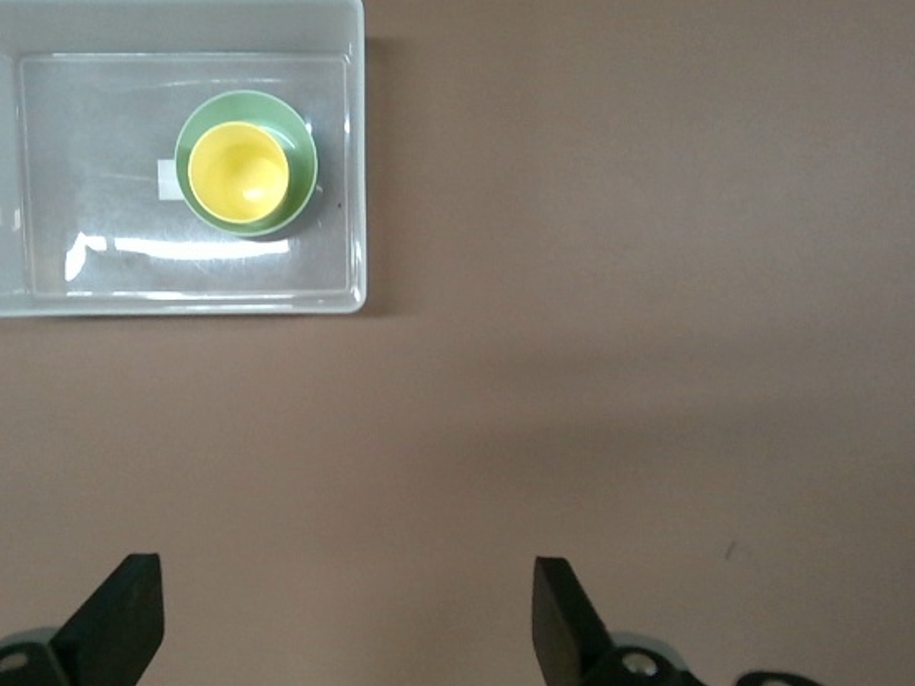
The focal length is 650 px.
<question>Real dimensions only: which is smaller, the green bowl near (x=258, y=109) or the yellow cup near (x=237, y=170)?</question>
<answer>the yellow cup</answer>
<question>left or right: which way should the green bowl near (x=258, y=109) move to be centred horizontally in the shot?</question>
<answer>right</answer>
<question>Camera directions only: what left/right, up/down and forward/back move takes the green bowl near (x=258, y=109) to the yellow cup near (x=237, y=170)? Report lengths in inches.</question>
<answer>0.5 inches left, 2.3 inches down and 0.9 inches back</answer>
